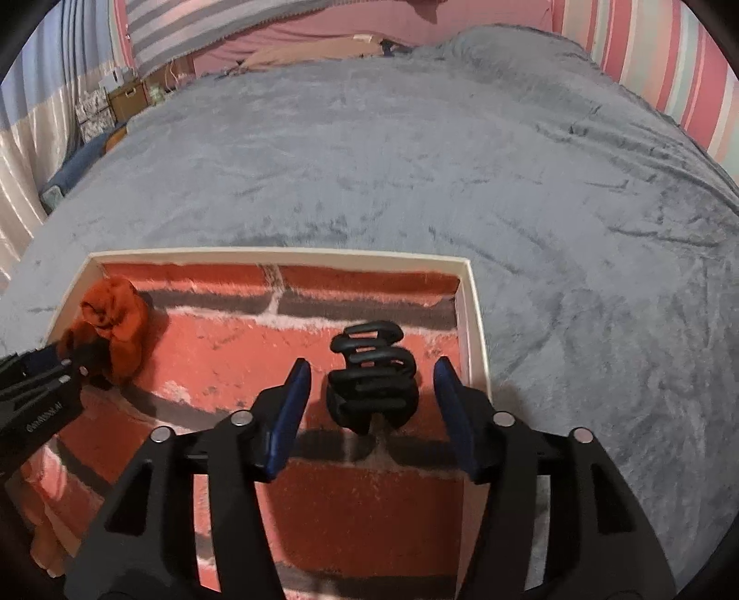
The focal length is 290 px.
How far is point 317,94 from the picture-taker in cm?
47.6

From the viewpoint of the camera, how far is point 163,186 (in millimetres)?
294

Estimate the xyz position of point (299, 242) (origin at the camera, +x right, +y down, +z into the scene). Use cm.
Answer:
(-5.3, -3.9, 21.1)

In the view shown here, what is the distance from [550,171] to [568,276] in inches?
7.26

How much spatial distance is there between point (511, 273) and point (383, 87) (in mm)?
541

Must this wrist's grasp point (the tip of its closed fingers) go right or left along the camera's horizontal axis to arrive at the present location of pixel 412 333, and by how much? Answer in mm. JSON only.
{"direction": "right", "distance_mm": 24}

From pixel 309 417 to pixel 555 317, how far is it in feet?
0.555

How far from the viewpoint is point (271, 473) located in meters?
0.064

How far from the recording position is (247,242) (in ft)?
0.699

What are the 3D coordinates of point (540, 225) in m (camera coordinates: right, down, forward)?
(0.156, -0.062, 0.222)

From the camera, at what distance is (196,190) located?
0.890 ft

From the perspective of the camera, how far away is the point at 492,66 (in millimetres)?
611

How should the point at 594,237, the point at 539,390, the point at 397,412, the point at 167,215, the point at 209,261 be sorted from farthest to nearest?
the point at 167,215, the point at 594,237, the point at 209,261, the point at 539,390, the point at 397,412

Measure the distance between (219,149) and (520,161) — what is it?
1.360 feet

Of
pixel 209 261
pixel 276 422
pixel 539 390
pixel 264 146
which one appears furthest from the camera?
pixel 264 146

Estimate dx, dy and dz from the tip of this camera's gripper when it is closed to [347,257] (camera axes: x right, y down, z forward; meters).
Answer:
(-0.014, -0.057, 0.034)

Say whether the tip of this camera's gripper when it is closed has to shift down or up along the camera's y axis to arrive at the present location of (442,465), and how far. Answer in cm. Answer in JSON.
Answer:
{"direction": "down", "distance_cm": 4.8}

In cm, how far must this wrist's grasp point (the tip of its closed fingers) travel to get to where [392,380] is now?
2.5

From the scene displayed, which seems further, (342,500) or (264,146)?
(264,146)

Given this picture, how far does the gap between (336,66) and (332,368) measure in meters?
0.980

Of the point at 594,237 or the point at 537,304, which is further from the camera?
the point at 594,237

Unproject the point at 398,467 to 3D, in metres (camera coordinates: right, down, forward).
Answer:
(0.014, 0.084, 0.120)

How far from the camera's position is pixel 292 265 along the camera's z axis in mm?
170

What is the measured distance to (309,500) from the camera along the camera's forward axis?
4.32 inches

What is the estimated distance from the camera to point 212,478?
0.167 feet

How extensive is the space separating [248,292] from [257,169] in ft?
0.590

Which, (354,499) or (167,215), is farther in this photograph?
(167,215)
